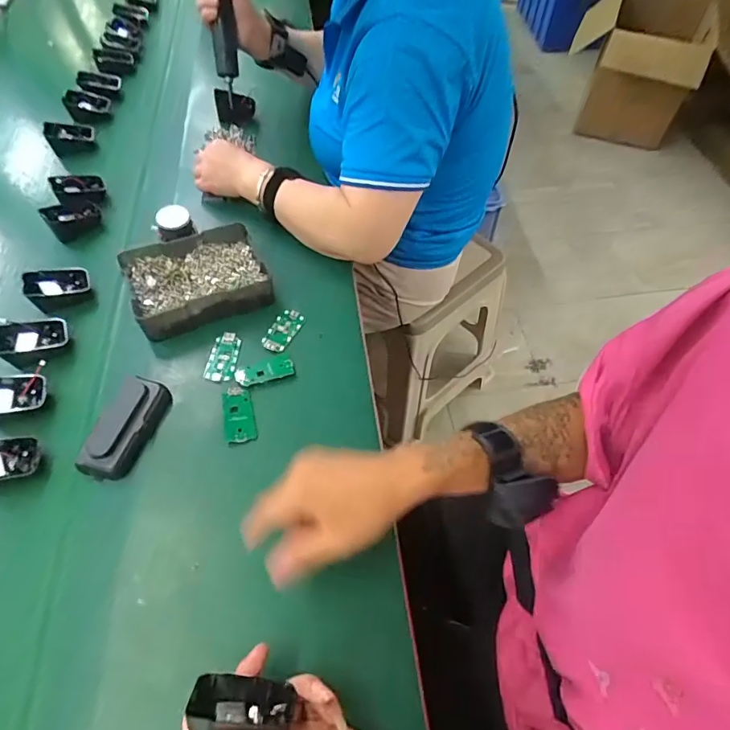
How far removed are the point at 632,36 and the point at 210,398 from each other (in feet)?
7.313

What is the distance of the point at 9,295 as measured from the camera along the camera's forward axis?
1.880 feet

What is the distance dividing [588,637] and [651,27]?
243.4 cm

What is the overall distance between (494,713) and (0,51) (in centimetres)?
170.2

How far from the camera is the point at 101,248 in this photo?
64.4 cm

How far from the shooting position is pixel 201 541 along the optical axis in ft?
1.358

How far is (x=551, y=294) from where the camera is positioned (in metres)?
1.522

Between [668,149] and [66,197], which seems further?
[668,149]

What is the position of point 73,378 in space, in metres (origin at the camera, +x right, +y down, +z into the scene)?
(-0.330, 0.015, 0.510)

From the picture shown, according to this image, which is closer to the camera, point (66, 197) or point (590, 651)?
point (590, 651)

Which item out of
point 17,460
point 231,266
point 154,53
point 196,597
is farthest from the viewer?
point 154,53

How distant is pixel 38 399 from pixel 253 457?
0.243 m

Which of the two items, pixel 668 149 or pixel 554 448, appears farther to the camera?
pixel 668 149

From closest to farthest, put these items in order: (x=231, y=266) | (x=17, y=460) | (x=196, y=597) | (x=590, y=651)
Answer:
(x=590, y=651)
(x=196, y=597)
(x=17, y=460)
(x=231, y=266)

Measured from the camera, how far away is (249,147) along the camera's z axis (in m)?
0.775

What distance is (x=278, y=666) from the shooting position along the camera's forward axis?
0.372m

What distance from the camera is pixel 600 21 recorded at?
5.628 ft

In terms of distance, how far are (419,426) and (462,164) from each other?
72.8cm

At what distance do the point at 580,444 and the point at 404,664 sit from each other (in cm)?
24.4

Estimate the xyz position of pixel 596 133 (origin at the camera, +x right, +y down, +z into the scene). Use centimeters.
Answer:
(98.9, -98.9, 191.8)

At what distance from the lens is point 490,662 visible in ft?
2.043

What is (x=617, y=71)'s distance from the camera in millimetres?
1844

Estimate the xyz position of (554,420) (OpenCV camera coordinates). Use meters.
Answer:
(0.174, 0.051, 0.414)
